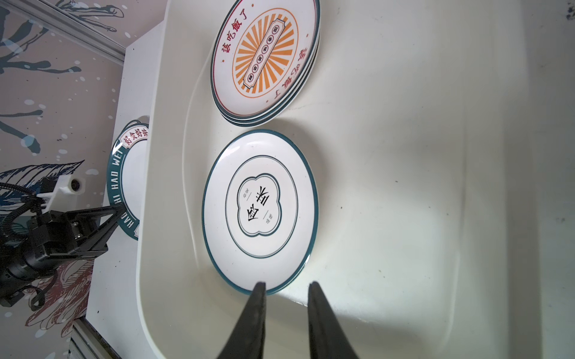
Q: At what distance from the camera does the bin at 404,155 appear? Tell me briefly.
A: Along the camera's viewing axis, the bin at 404,155 is 18 cm out.
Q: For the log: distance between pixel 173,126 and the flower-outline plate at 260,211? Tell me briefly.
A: Taking depth into account, pixel 173,126 and the flower-outline plate at 260,211 are 17 cm apart.
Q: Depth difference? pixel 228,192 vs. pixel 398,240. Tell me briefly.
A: Pixel 228,192 is more remote from the camera than pixel 398,240 by 11 cm.
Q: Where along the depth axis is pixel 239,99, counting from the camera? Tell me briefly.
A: Measured from the camera, pixel 239,99 is 28 cm away.
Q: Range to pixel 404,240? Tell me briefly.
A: The range from the camera to pixel 404,240 is 17 cm.
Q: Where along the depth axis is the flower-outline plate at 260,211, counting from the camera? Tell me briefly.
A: In this image, the depth of the flower-outline plate at 260,211 is roughly 25 cm.
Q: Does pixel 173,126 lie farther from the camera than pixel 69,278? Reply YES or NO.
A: NO.
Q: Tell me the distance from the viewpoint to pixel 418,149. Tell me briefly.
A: Pixel 418,149 lies at roughly 18 cm from the camera.
